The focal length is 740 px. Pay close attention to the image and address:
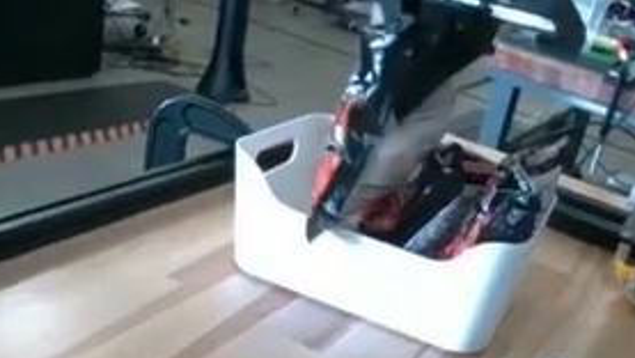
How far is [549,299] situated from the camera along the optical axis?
1.772ft

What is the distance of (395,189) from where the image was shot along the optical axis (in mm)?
465

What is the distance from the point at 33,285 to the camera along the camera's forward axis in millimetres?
447

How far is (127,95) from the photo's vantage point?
11.879 feet

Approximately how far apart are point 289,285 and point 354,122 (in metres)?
0.118

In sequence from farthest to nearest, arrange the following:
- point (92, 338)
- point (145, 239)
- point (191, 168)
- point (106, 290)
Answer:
point (191, 168) → point (145, 239) → point (106, 290) → point (92, 338)

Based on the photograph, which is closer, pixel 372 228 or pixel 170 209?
pixel 372 228

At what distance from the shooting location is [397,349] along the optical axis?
0.441 meters

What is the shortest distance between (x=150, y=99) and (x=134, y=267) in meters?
3.254

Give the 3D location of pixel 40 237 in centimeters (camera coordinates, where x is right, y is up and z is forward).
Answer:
(-16.5, -3.8, 48.9)

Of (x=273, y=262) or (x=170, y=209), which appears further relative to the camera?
(x=170, y=209)

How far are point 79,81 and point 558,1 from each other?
3508mm

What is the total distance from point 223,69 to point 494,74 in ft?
7.566

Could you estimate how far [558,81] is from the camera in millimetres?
1689

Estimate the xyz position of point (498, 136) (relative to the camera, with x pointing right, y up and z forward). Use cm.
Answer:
(43.9, 10.5, 178.2)

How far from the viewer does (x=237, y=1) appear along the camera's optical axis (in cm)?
381.0

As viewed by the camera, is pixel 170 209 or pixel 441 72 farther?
pixel 170 209

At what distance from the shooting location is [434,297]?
0.434 m

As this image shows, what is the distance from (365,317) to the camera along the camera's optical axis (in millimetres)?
463

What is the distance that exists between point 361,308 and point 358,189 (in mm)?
77

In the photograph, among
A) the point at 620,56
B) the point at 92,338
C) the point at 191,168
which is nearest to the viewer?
the point at 92,338

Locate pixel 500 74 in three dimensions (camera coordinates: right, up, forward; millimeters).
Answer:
(433, 247, 1745)

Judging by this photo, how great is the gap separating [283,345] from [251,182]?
106 millimetres
